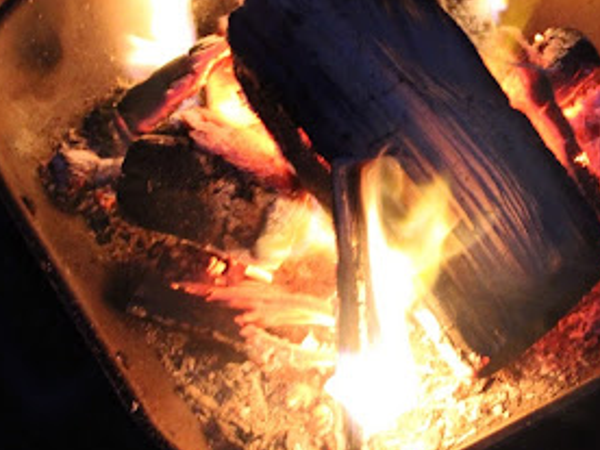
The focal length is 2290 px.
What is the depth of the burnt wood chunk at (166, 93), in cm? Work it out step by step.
Opposite edges: (118, 127), (229, 47)
Real size ≈ 8.8 cm
Size in the image = √((229 − 118)² + (127 − 47)²) = 137 px
Distance from the camera = focal length × real size / size in the image = 2290 × 8.8 / 137 = 147.1 cm
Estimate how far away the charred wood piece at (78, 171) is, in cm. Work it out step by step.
Opposite edges: (43, 173), (121, 173)
Real size ≈ 4.9 cm
Size in the image = 121 − 43 = 78 px
Distance from the camera = focal length × real size / size in the image = 2290 × 4.9 / 78 = 143.9 cm
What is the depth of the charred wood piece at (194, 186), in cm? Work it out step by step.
Opposite edges: (120, 168), (269, 219)
Real size ≈ 9.8 cm
Size in the image = √((269 − 120)² + (219 − 168)²) = 157 px
Distance from the camera = focal length × real size / size in the image = 2290 × 9.8 / 157 = 142.9 cm
